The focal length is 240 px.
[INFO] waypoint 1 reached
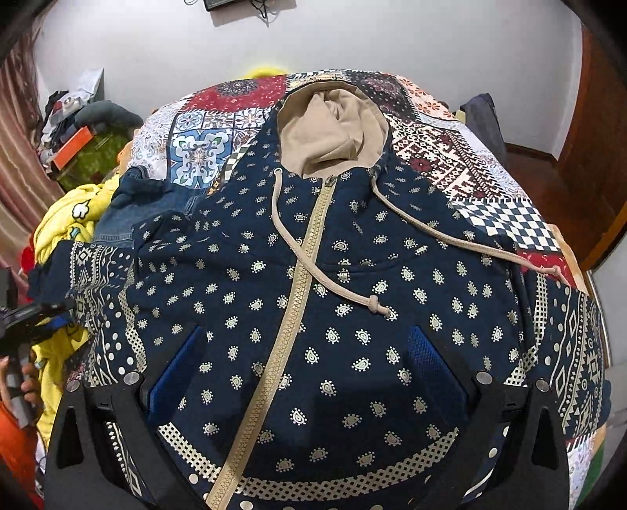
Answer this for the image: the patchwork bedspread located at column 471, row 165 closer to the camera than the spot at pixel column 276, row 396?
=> no
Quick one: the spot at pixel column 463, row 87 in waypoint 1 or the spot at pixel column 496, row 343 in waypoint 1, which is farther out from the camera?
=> the spot at pixel column 463, row 87 in waypoint 1
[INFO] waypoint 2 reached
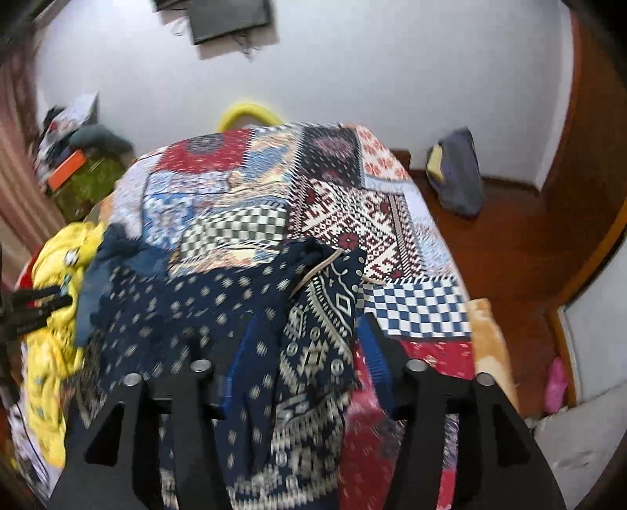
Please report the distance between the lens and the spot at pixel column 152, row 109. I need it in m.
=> 1.010 metres
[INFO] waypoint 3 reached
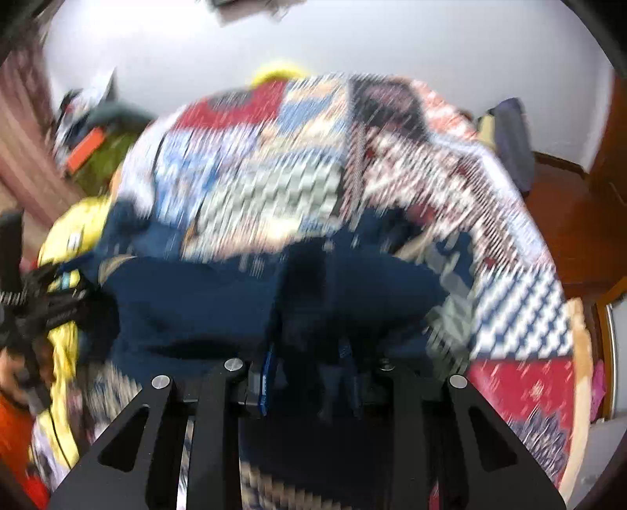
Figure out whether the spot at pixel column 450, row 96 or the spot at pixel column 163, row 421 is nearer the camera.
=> the spot at pixel column 163, row 421
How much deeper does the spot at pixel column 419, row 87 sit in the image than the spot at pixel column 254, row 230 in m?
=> 0.147 metres
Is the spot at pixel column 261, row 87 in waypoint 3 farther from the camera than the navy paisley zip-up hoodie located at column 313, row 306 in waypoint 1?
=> yes
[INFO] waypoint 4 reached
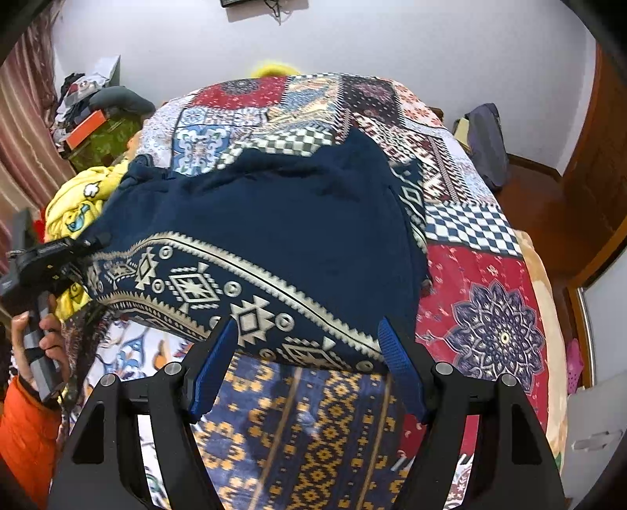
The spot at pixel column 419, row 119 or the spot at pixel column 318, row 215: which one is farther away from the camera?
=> the spot at pixel column 419, row 119
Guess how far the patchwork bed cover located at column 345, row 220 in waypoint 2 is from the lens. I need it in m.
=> 0.429 metres
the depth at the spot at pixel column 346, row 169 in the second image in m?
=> 0.485 metres
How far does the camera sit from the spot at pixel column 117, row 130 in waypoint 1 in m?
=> 1.015 metres
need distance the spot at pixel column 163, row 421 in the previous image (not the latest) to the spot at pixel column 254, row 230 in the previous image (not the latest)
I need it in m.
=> 0.205 metres
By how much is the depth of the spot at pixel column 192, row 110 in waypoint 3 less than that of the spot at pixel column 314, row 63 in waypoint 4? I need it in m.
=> 0.506 metres
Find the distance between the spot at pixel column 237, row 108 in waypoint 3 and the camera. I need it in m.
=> 0.422 metres
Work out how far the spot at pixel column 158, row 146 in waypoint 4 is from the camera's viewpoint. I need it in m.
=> 0.425 metres
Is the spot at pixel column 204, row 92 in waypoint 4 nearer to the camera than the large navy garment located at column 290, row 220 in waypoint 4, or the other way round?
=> the large navy garment located at column 290, row 220 in waypoint 4
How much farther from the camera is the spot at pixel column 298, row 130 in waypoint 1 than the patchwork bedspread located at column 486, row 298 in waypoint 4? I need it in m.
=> 0.116 metres
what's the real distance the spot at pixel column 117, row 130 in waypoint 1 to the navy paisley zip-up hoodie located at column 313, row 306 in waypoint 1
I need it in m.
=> 1.694 metres
